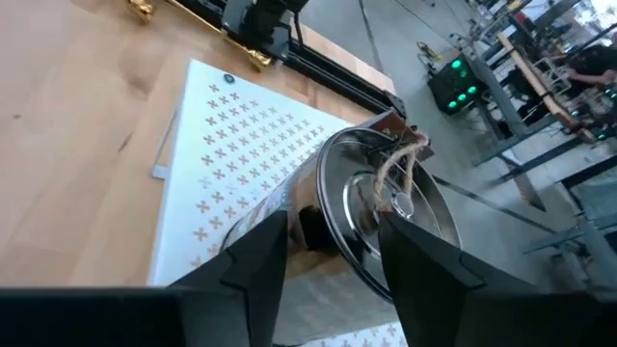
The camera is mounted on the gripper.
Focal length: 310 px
> Quick one: depth of point (340, 32), in m?
3.09 m
> How much farther than point (167, 273) is point (353, 114) from the camera, in m?
0.49 m
> Between point (545, 17) and point (455, 25), how much farther out is the latter, in m?
1.93 m
> Determine whether point (443, 19) is positioned at a distance of less than 12 m from the camera. Write 1 for yes and 0 for no.
1
> Can you tell if point (550, 204) is more than 6 m away from the camera? Write 1 for yes and 0 for no.
0
> Compute the norm of the vector from point (167, 273) to point (340, 32). Give it in m.
3.30 m
